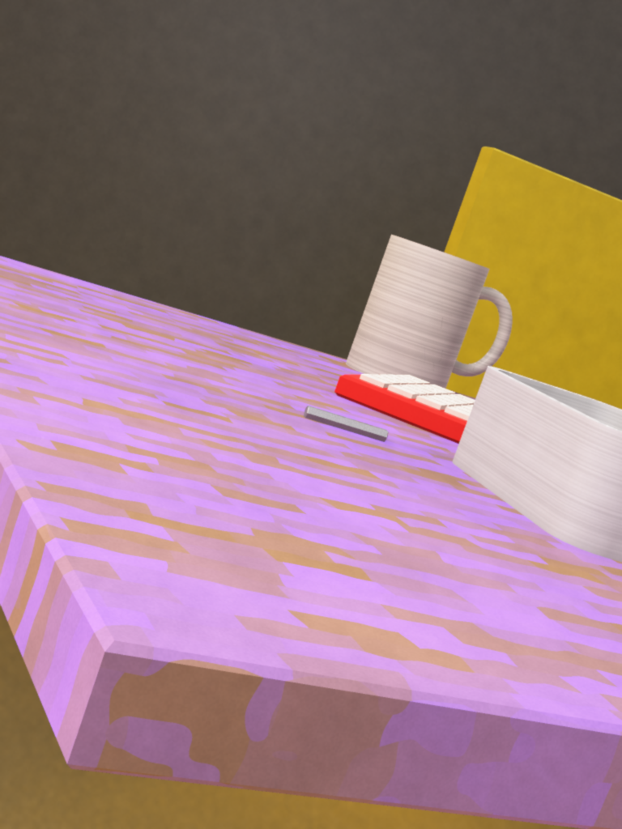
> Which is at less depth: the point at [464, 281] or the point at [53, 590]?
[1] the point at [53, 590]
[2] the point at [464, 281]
1
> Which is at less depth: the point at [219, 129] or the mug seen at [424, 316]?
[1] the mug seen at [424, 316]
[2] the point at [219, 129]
1
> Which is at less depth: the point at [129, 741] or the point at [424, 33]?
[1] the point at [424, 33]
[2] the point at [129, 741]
2
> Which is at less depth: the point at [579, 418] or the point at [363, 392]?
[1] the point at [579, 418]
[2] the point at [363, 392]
1
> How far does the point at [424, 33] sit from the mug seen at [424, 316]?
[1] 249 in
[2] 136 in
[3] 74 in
2
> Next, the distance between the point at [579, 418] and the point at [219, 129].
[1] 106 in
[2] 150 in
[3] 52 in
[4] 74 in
2
